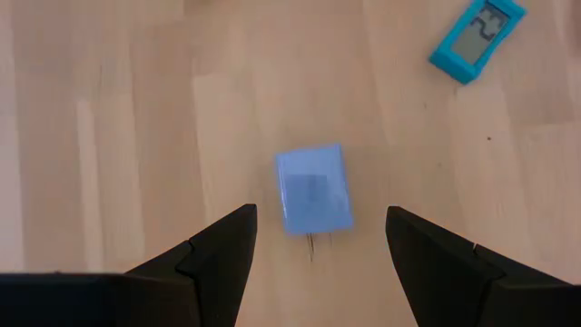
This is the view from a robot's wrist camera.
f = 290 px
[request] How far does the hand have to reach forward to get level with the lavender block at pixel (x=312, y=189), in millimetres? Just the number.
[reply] 67
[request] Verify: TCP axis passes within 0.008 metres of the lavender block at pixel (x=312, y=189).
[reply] No.
